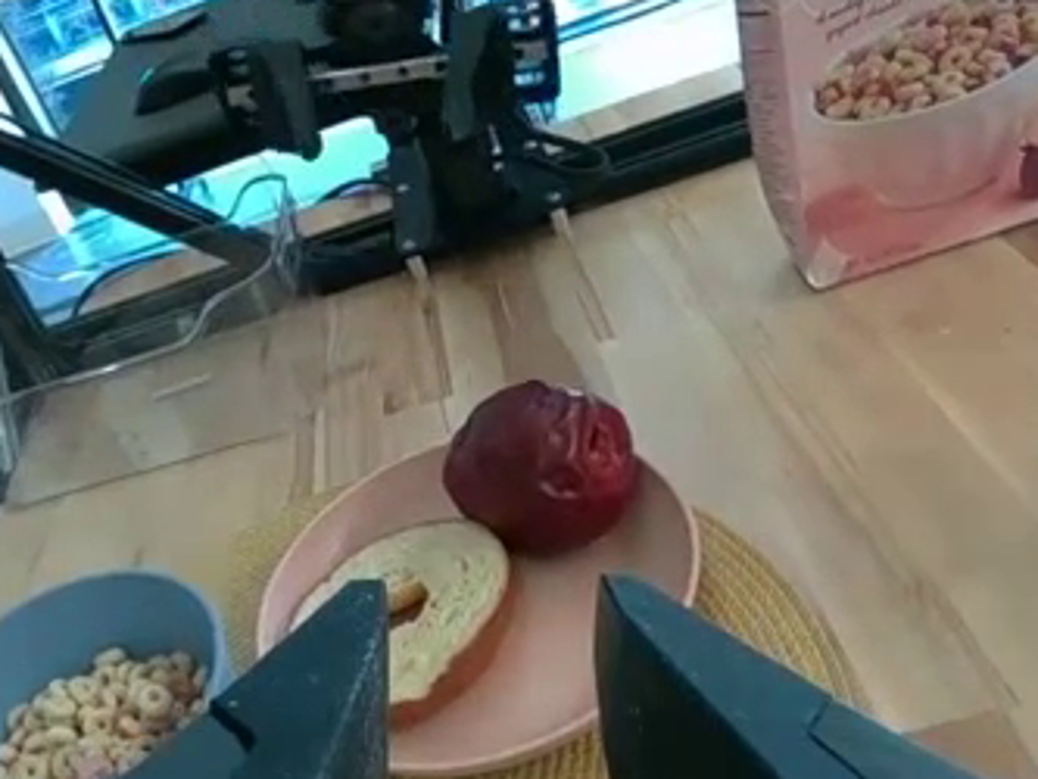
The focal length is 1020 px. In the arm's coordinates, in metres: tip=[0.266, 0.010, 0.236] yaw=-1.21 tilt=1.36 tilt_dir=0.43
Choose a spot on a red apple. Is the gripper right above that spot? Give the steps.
Red apple: pixel (540, 475)
Where the gripper would land: below the picture
Offset right in the picture ≈ -0.007 m
Offset up in the picture ≈ 0.270 m
Picture right, in the arm's axes = (cos(yaw), sin(yaw)) = (cos(-1.21), sin(-1.21)) = (0.353, -0.936)
Picture up, in the arm's axes = (-sin(yaw), cos(yaw)) = (0.936, 0.353)
Move = offset right × picture right + offset up × picture up = -0.007 × (0.353, -0.936) + 0.270 × (0.936, 0.353) = (0.250, 0.102) m
Goal = tip + move = (0.266, 0.010) + (0.250, 0.102) = (0.516, 0.112) m
Length of the move = √(0.250² + 0.102²) = 0.270 m
Lined up (within 0.02 m)? 0.270 ≥ 0.02, so no
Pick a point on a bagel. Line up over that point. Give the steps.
Bagel: pixel (444, 568)
Where the gripper would land: below the picture
Offset right in the picture ≈ -0.060 m
Offset up in the picture ≈ 0.264 m
Picture right, in the arm's axes = (cos(yaw), sin(yaw)) = (cos(-1.21), sin(-1.21)) = (0.353, -0.936)
Picture up, in the arm's axes = (-sin(yaw), cos(yaw)) = (0.936, 0.353)
Move = offset right × picture right + offset up × picture up = -0.060 × (0.353, -0.936) + 0.264 × (0.936, 0.353) = (0.226, 0.149) m
Goal = tip + move = (0.266, 0.010) + (0.226, 0.149) = (0.492, 0.159) m
Length of the move = √(0.226² + 0.149²) = 0.271 m
Lined up already (within 0.02 m)? 0.271 ≥ 0.02, so no
